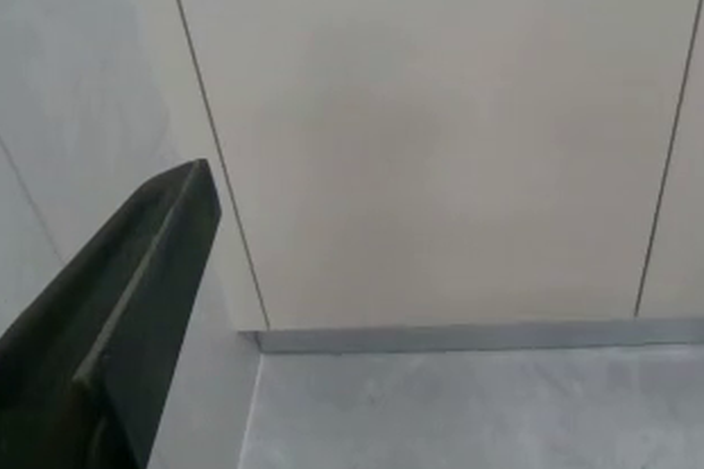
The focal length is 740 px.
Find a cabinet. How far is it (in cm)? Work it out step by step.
Pixel: (395, 66)
Edge pixels: (200, 62), (684, 62)
Apparent span = 684 - 200 = 484 px
Physical span ≈ 36.3 cm
Distance from the camera = focal length × physical span / apparent span = 740 × 36.3 / 484 = 55.5 cm
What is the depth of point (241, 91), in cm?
56.0
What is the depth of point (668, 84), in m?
0.573
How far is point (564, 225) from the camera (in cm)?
66.1
